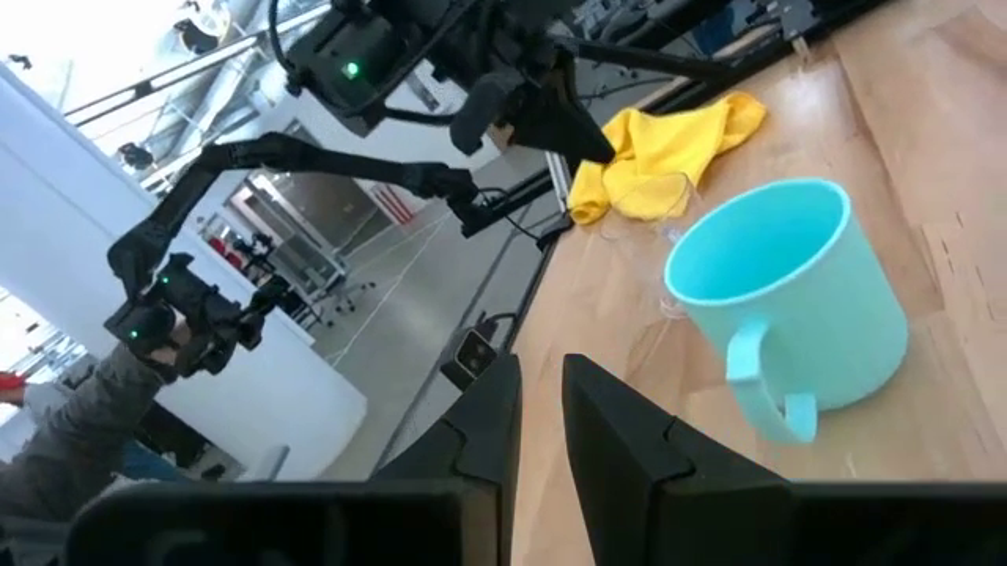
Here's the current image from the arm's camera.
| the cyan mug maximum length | 0.115m |
